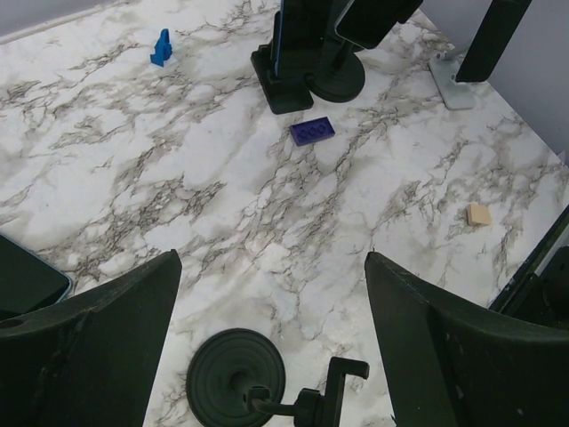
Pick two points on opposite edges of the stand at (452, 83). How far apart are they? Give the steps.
True span ≈ 11.1 cm
Edges: (449, 51), (455, 109)
Span in pixels = √((455 - 449)² + (109 - 51)²) = 58 px
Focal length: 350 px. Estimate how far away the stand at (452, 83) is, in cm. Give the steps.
Depth = focal length × true span / span in pixels = 350 × 11.1 / 58 = 67.0 cm
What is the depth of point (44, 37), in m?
0.477
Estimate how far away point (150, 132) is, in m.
0.471
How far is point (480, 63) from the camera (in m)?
0.573
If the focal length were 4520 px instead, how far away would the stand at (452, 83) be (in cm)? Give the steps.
Depth = focal length × true span / span in pixels = 4520 × 11.1 / 58 = 865.0 cm
